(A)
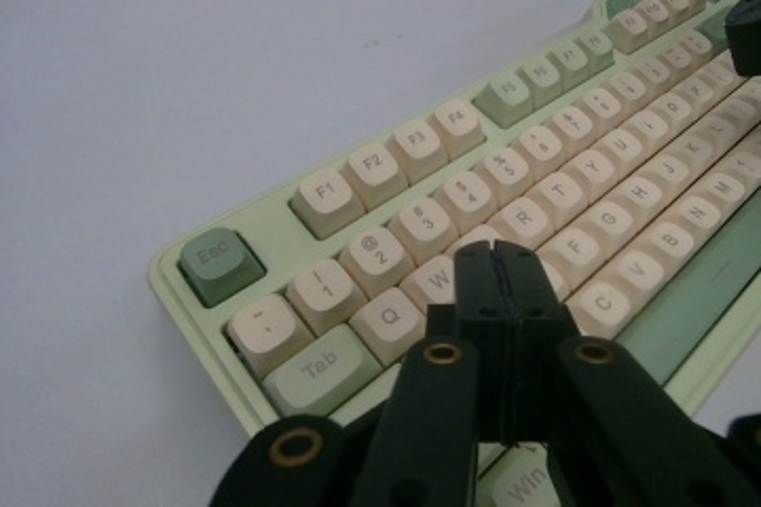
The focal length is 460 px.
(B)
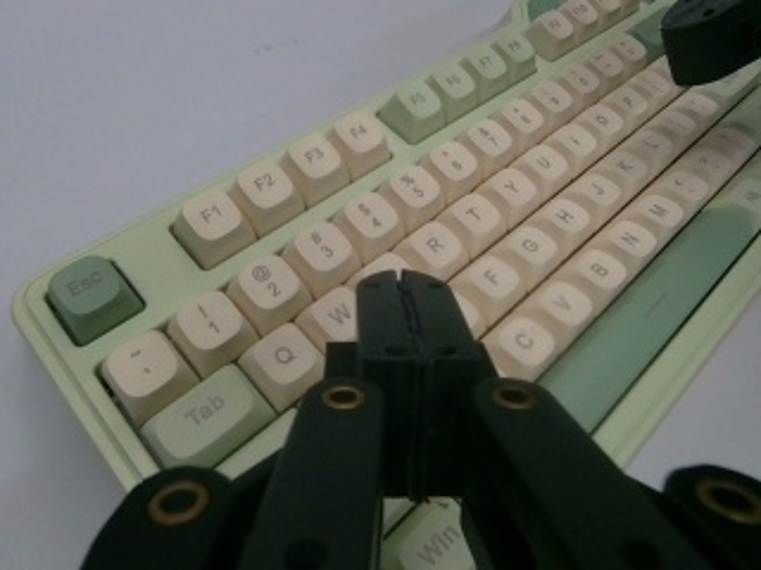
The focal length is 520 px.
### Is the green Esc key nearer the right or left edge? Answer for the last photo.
left

